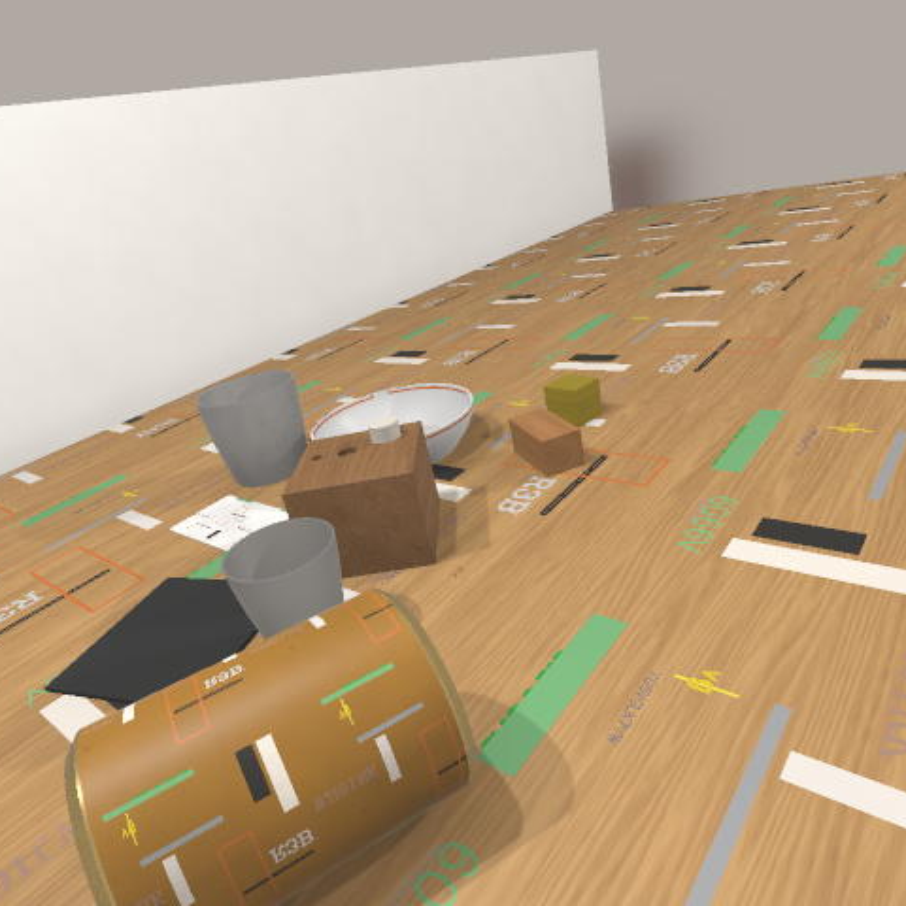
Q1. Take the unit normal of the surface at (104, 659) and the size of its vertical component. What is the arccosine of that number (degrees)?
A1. 0 degrees

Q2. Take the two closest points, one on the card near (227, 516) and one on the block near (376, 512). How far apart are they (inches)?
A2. 1.4 inches

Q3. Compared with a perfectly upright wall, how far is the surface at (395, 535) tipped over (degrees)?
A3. 0 degrees

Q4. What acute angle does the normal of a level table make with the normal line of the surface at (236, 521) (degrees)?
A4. 0 degrees

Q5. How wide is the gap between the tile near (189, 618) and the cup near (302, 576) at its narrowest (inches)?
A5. 0.7 inches

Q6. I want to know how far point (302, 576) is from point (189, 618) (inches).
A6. 4.7 inches

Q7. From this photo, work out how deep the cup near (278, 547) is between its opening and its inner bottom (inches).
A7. 2.0 inches

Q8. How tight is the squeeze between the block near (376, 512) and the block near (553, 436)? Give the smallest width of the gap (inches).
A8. 2.8 inches

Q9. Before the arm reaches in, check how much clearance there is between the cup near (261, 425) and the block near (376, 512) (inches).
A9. 3.5 inches

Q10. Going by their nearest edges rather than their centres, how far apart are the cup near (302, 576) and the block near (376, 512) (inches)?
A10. 1.1 inches

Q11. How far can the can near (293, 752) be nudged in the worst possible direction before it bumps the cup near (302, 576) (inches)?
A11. 1.6 inches

